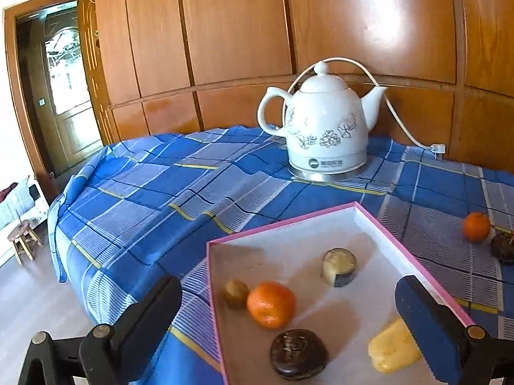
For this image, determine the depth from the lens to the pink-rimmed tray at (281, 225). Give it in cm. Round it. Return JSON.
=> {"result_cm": 30}
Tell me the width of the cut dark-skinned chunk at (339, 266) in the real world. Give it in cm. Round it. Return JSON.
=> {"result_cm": 3}
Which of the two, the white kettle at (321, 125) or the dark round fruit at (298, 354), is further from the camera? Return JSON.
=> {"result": "white kettle"}
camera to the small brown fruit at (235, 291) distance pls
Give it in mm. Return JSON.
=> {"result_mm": 225}
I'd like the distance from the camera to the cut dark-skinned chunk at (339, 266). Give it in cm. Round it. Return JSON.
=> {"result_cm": 24}
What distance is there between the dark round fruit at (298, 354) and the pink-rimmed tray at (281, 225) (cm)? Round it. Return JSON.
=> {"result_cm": 16}
